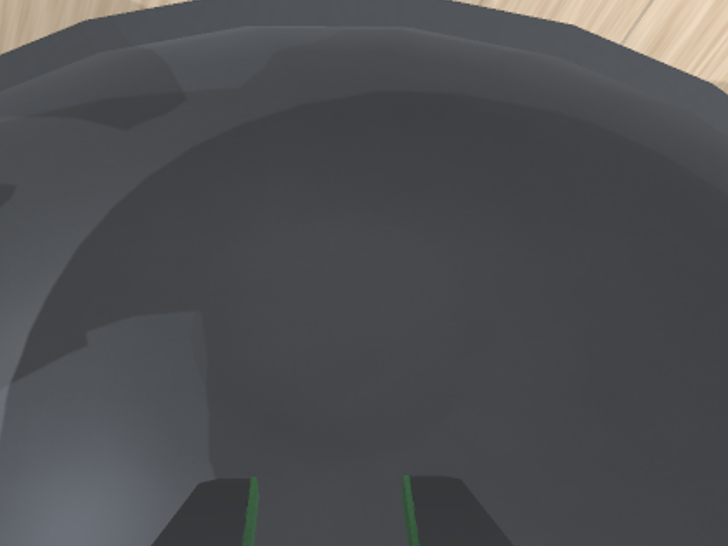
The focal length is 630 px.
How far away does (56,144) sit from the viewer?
0.306ft

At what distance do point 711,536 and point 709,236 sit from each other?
6.8 cm

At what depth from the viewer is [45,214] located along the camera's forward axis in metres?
0.109

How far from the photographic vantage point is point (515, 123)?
0.102 meters

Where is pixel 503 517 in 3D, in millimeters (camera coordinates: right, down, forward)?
(35, 62, 164)

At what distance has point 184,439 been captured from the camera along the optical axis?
6.41 inches

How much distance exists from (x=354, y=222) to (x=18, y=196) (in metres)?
0.064

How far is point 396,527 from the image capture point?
173 millimetres

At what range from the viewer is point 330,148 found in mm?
119

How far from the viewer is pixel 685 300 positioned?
0.383 ft

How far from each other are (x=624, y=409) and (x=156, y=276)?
0.107m

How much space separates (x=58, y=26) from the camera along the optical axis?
118 millimetres

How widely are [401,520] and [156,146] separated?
119 mm

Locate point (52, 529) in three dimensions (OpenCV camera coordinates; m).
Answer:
(-0.072, 0.059, 0.144)
